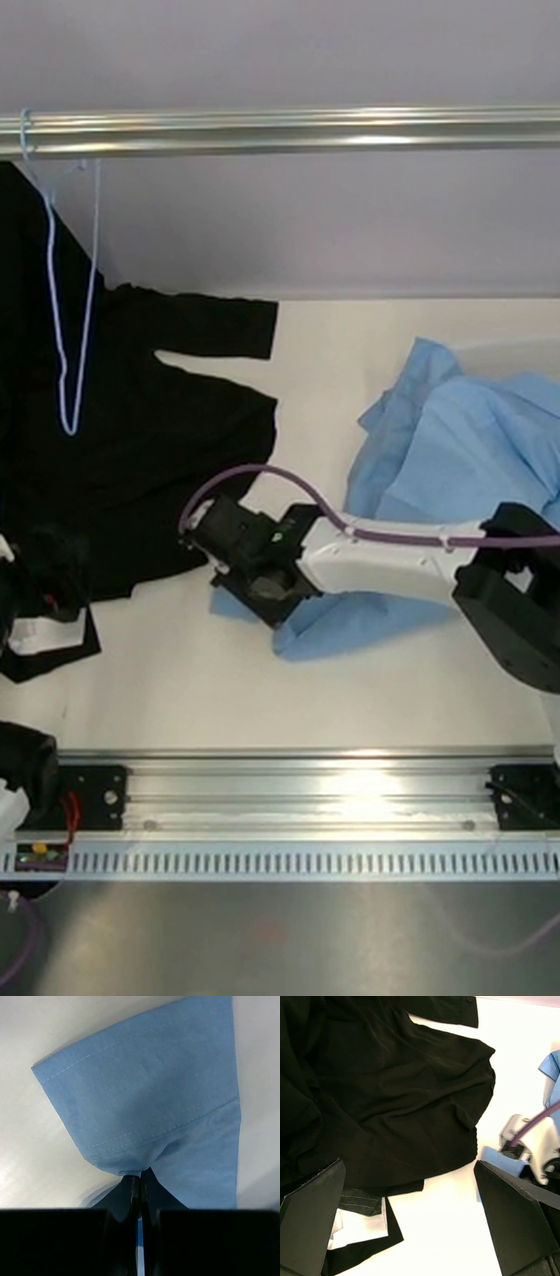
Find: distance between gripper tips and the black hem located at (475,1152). ~0.27 m
